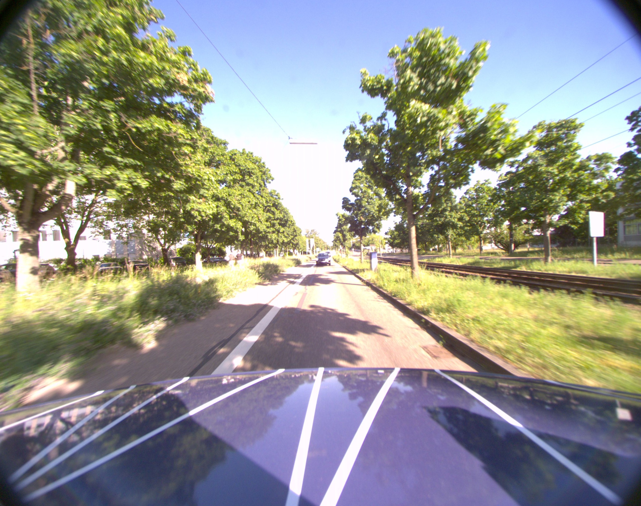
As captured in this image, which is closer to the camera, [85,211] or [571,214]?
[85,211]

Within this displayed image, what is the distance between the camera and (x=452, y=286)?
8.09 metres

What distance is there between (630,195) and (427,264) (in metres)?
15.9

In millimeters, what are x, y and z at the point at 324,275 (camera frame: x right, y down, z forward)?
(186, 1456, 16315)

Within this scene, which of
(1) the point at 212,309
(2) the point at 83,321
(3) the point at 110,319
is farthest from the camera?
(1) the point at 212,309

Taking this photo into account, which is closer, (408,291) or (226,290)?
(408,291)

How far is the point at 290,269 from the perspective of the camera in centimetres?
2293

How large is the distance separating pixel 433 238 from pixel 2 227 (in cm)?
6197

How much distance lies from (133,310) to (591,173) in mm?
22067

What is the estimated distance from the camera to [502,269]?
16163mm

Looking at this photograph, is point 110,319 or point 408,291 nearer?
point 110,319

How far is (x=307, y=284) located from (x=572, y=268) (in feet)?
49.2

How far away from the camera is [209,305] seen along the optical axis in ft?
22.3

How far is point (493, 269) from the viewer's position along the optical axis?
16707mm

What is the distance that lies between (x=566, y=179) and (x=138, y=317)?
807 inches

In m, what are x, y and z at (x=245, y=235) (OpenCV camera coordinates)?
(-10.05, -2.61, 29.84)

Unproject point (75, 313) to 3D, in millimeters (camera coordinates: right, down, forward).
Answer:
(-4135, 983, 3786)

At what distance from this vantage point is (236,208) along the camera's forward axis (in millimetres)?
17353

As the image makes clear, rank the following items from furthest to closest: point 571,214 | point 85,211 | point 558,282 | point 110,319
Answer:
1. point 571,214
2. point 85,211
3. point 558,282
4. point 110,319

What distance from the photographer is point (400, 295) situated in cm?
745

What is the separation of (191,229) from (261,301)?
1304 centimetres

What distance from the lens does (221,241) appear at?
92.7 feet

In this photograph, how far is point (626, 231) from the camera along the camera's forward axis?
3205cm
